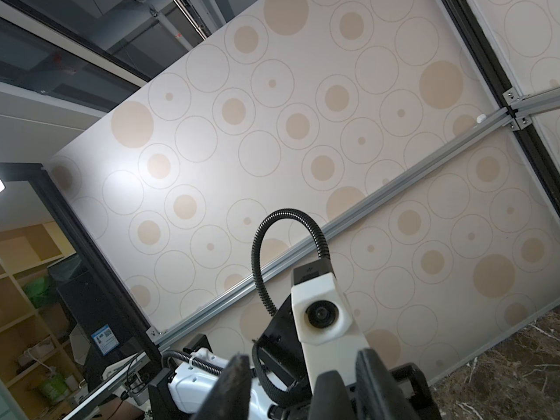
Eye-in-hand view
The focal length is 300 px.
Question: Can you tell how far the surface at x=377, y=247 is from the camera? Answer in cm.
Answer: approx. 72.1 centimeters

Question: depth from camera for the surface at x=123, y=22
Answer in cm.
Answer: approx. 217.6 centimeters

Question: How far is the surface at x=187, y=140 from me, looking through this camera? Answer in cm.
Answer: approx. 73.2 centimeters

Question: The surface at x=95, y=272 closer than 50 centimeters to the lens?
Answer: nope

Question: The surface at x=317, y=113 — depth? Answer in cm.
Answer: approx. 69.8 centimeters

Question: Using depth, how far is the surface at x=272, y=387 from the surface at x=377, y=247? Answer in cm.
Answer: approx. 50.9 centimeters

